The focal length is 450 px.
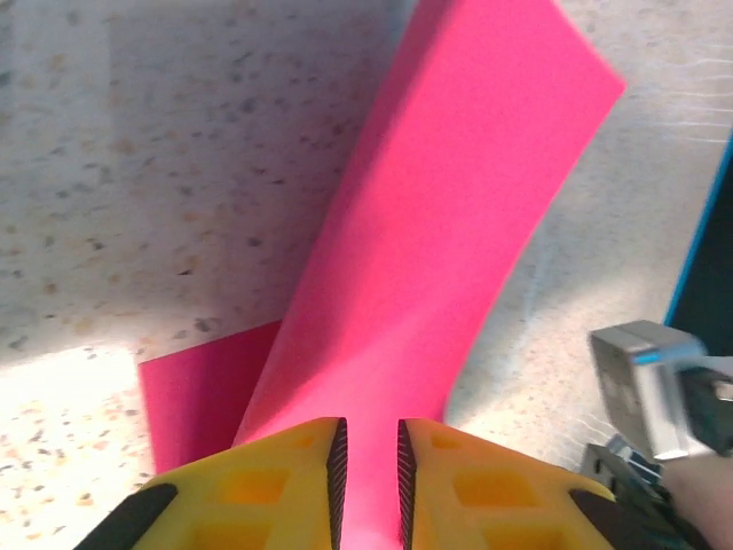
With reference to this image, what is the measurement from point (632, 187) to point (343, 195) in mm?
276

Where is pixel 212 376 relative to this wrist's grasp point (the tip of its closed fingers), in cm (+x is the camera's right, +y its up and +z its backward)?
(-4.5, 0.5, -3.4)

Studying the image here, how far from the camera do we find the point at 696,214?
0.49 meters

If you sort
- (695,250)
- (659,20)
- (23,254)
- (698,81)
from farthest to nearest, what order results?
(695,250), (698,81), (659,20), (23,254)

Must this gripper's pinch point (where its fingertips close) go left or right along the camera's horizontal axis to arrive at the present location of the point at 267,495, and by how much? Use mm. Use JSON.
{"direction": "left", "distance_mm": 17}

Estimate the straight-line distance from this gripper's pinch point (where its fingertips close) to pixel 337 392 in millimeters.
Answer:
56

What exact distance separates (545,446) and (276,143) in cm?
35.2

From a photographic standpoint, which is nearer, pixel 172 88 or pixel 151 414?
pixel 172 88

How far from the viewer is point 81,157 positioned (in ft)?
0.29

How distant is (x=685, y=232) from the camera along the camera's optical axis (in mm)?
475

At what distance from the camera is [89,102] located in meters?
0.09

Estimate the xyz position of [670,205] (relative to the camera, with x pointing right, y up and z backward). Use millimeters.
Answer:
(278, 63, -403)

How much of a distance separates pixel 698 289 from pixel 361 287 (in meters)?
0.57

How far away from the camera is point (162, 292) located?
110mm

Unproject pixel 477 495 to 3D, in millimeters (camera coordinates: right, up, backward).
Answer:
(17, -34, -69)

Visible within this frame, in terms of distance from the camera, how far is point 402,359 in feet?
0.54

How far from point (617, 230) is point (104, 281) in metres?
0.33

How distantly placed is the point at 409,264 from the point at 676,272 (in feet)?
1.62

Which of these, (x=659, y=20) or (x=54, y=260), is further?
(x=659, y=20)

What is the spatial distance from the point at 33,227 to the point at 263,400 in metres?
0.07

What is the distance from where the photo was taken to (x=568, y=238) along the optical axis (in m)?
0.27

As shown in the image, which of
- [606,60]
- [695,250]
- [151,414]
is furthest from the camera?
[695,250]

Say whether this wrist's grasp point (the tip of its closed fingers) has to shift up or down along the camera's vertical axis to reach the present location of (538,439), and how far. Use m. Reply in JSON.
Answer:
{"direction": "down", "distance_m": 0.096}

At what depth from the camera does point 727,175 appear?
20.03 inches

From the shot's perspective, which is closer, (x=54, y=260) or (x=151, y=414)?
(x=54, y=260)

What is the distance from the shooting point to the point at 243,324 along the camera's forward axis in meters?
0.13

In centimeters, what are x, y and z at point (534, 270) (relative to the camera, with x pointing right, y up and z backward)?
(9.4, 0.2, -25.0)
